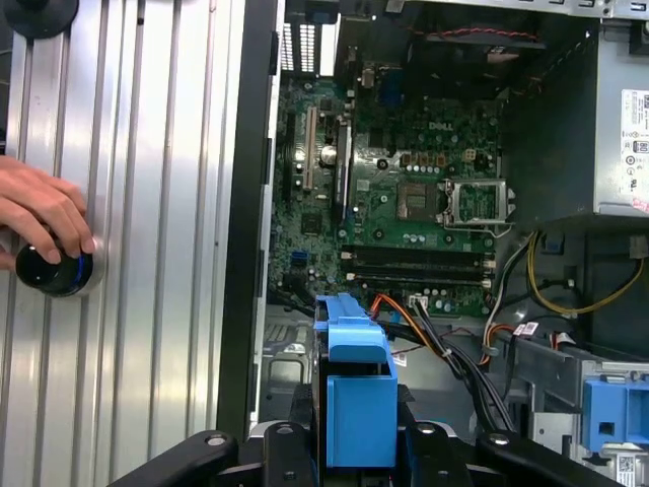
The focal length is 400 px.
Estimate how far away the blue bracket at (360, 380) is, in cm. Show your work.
Actual size ~ 2.0 cm
Endpoints: (327, 383), (396, 378)
Size in pixels = sqrt((396 - 327)**2 + (383 - 378)**2) = 69 px
Distance = focal length * actual size / size in pixels = 400 * 2.0 / 69 = 11.6 cm
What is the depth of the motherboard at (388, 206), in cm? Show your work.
Actual size ~ 20.6 cm
Endpoints: (382, 291), (397, 99)
Size in pixels = sqrt((397 - 382)**2 + (291 - 99)**2) = 193 px
Distance = focal length * actual size / size in pixels = 400 * 20.6 / 193 = 42.7 cm
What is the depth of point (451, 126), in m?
0.433
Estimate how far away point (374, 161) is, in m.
0.429
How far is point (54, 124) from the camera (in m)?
0.441
